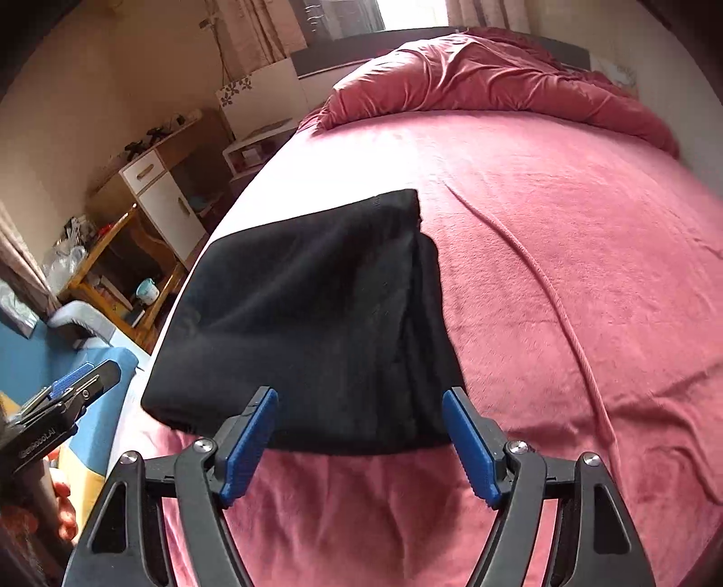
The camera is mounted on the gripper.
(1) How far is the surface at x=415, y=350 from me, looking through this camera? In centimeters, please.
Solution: Roughly 16.6 centimeters from the viewpoint.
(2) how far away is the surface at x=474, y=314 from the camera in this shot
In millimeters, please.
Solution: It's about 242 millimeters away.
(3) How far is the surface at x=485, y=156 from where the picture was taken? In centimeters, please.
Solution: Roughly 46.6 centimeters from the viewpoint.
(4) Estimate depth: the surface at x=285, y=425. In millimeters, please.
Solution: About 154 millimeters from the camera.
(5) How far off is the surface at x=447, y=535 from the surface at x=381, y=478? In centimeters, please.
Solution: Straight line: 6.4 centimeters.
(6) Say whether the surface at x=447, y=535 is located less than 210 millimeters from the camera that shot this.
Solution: yep
